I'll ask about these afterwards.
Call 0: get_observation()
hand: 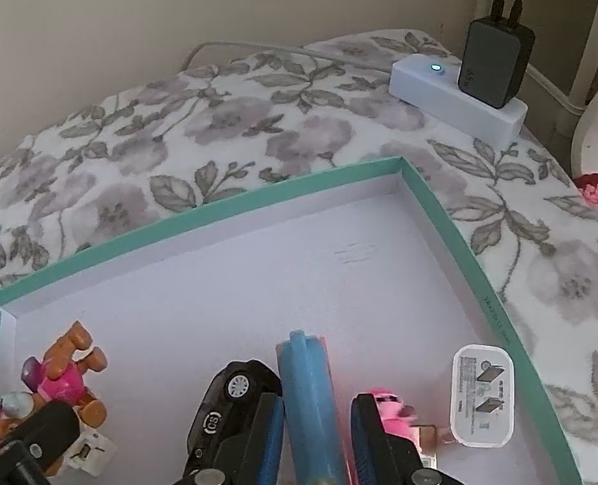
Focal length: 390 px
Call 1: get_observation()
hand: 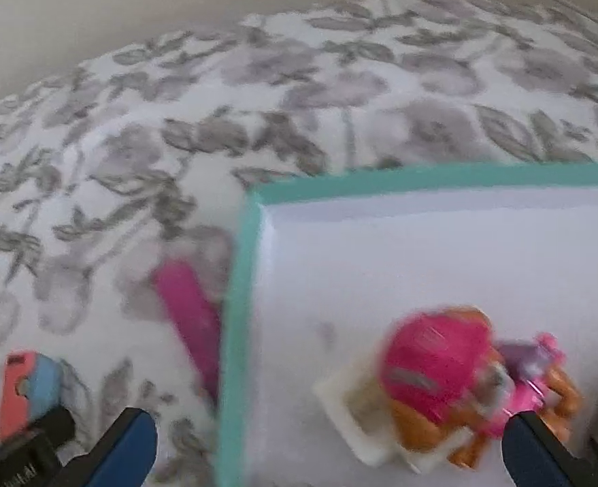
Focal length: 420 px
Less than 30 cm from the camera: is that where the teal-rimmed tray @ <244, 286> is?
Yes
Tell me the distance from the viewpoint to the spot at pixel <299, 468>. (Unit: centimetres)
15.2
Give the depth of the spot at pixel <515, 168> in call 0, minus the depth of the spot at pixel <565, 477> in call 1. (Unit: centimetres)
20.3
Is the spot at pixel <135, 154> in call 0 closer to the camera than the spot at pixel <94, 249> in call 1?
No
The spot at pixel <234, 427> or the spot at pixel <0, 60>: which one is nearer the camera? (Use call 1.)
spot at pixel <234, 427>
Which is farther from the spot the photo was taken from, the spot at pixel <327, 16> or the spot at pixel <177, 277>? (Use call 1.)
spot at pixel <327, 16>
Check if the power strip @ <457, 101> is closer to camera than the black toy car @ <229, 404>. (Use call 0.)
No
